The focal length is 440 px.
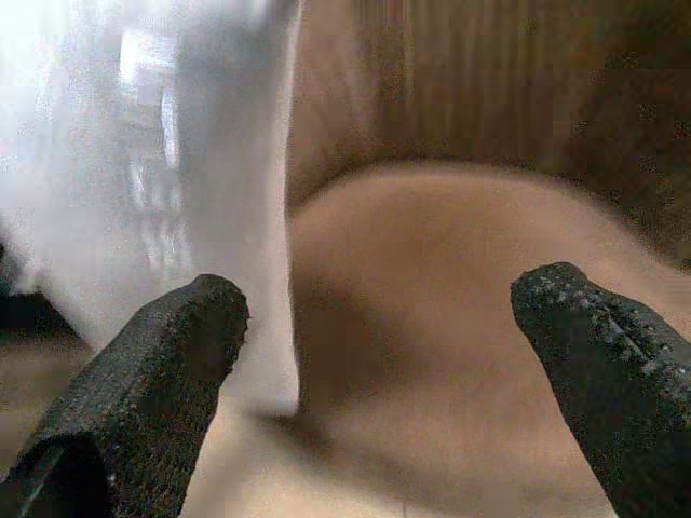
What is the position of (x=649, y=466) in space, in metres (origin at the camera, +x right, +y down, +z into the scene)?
(0.045, 0.031, 0.063)

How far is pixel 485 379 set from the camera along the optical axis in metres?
0.47

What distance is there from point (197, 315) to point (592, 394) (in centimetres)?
7.2

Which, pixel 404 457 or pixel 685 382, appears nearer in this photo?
pixel 685 382

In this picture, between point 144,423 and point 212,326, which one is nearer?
point 144,423

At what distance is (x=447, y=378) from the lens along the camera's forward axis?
475 millimetres

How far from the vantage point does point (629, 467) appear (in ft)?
0.22

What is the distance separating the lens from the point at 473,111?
0.72 metres

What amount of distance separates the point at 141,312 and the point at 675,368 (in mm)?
84

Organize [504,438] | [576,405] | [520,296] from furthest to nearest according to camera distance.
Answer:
1. [504,438]
2. [520,296]
3. [576,405]

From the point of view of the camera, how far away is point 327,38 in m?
0.67

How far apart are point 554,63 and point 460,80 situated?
13.9 centimetres

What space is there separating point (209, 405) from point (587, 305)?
0.236 ft

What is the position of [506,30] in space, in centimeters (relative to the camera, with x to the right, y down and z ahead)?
(24.9, -34.0, 65.9)

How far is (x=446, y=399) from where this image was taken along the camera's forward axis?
46.7cm

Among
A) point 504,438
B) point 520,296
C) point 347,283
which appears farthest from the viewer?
point 347,283

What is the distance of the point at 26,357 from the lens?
0.84 metres

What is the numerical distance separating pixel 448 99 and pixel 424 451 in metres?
0.54

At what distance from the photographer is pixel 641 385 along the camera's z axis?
6.3 centimetres

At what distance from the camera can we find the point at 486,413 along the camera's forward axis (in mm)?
457

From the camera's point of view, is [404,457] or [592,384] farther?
[404,457]

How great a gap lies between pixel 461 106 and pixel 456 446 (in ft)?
1.74

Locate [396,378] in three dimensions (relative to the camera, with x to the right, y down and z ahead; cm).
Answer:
(5.9, 14.0, 48.3)
